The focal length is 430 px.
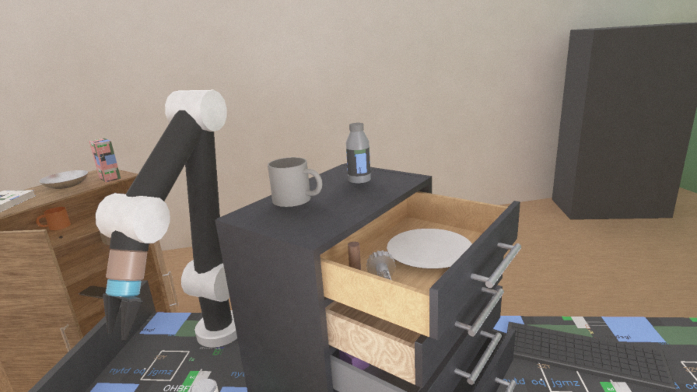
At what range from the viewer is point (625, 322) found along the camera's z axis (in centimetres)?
118.4

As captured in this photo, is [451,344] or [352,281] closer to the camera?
[352,281]

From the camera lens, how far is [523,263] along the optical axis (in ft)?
8.966

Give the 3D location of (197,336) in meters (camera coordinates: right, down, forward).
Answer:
(-0.423, 0.393, 1.207)

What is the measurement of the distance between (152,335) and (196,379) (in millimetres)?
265

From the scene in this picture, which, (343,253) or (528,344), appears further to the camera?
(528,344)

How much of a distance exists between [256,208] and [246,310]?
19.4 cm

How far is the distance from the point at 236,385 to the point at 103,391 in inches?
13.08

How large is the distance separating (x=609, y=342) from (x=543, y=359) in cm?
18.9

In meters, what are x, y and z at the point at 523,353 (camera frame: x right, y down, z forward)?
(0.436, 0.394, 1.079)

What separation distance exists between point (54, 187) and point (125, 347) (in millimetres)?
953

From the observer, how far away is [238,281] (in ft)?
2.605

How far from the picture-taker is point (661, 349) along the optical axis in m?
1.080

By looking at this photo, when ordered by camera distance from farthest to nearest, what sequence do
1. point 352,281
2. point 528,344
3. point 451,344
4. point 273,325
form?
point 528,344, point 273,325, point 451,344, point 352,281

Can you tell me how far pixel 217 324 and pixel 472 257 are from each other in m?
0.830

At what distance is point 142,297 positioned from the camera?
131.8cm

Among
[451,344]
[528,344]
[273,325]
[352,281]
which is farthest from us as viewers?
[528,344]

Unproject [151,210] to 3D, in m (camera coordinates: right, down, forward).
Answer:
(-0.424, 0.031, 0.929)

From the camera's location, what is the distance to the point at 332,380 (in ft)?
2.481

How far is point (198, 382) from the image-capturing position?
0.894 metres

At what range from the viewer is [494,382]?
32.43 inches

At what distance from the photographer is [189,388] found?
106.0cm
